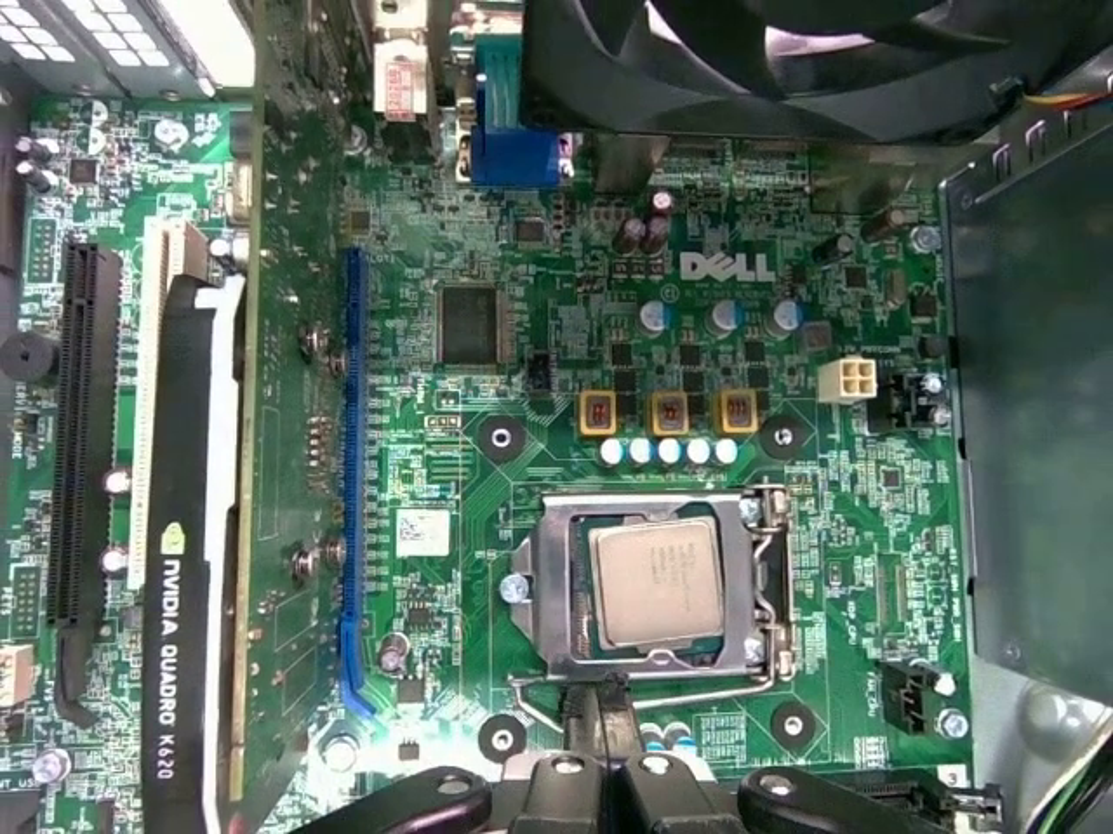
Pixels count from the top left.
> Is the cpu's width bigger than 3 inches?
no
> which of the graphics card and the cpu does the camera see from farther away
the cpu
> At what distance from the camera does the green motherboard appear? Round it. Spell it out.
seven inches
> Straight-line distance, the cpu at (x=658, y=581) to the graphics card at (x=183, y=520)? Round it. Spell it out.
four inches
